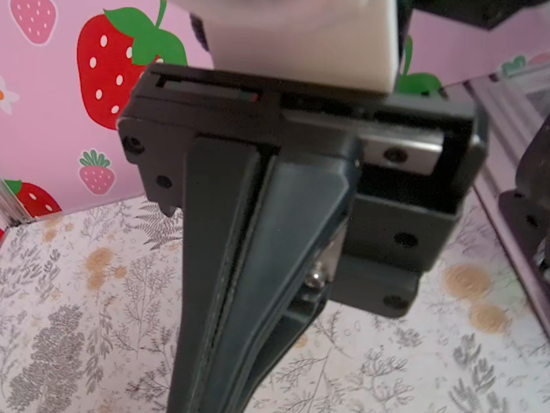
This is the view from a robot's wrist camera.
In the real scene, point (342, 392) and point (330, 171) are separated by 0.339 metres, point to point.
Taking depth into account, point (102, 107) and point (206, 224) are 0.619 metres apart.
From the viewpoint of this photo, point (434, 227) is 0.139 metres away.
Looking at point (70, 318) and point (206, 224), the camera sits closer to point (206, 224).
Seen from the camera, point (330, 171) lies at a depth of 0.117 metres.
Looking at point (148, 83) and point (342, 392), the camera sits closer to point (148, 83).
Point (102, 107) appears at a camera distance of 0.659 metres.
